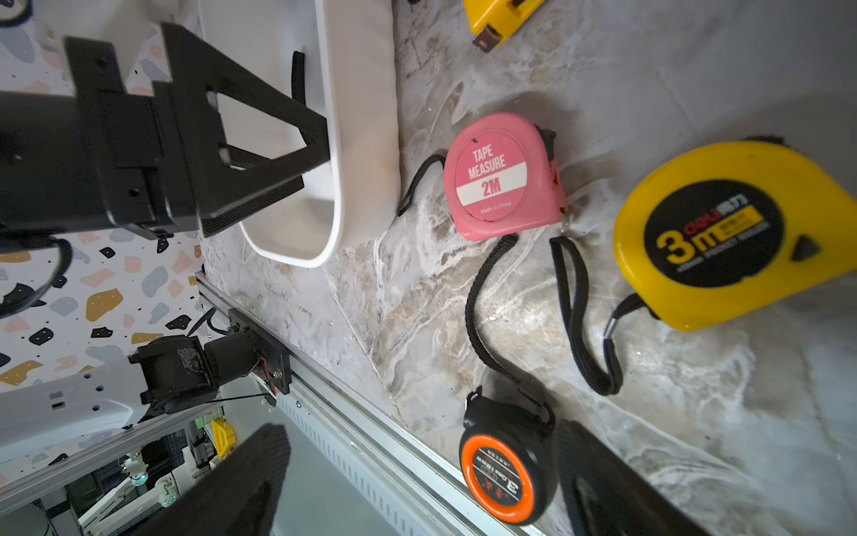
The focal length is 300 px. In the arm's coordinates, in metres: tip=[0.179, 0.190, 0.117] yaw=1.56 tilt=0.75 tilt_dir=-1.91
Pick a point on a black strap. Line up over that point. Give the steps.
Black strap: at (507, 242)
Spot straight below the gripper: (547, 327)
Offset right in the image ~ -0.023 m
Offset up in the image ~ 0.044 m
Image right, in the arm's axes = (cos(yaw), sin(yaw)) = (cos(1.56), sin(1.56)) = (0.011, 1.000)
Image up, in the arm's axes = (-sin(yaw), cos(yaw)) = (-1.000, 0.011)
Move = offset right * image right + offset up * image up = -0.023 * (0.011, 1.000) + 0.044 * (-1.000, 0.011) = (-0.044, -0.023) m
Goal = tip + move = (0.179, 0.190) + (-0.044, -0.023) = (0.135, 0.167) m
Length of the move = sqrt((-0.044)**2 + (-0.023)**2) = 0.050 m
Lined up before the move (within 0.02 m)? 0.050 >= 0.02, so no
